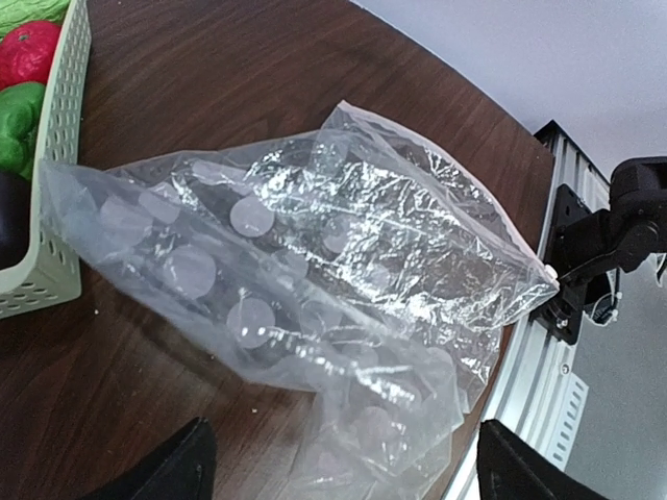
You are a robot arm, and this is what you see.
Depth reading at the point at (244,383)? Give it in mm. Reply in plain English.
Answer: The range from the camera to the point at (244,383) is 200 millimeters.
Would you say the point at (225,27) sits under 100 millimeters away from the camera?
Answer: Nope
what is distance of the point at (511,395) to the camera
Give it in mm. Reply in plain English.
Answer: The scene depth at the point at (511,395) is 258 millimeters.
